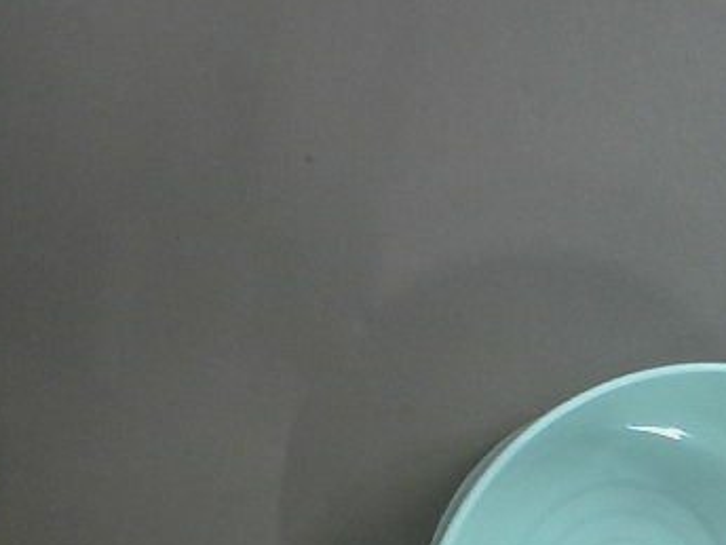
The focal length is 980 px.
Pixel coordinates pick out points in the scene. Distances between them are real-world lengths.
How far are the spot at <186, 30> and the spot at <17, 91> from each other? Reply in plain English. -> The spot at <186, 30> and the spot at <17, 91> sit about 40 mm from each other.
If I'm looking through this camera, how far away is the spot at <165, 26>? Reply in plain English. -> From where the picture was taken, the spot at <165, 26> is about 225 mm away.
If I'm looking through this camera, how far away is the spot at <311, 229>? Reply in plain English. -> The range from the camera to the spot at <311, 229> is 227 mm.
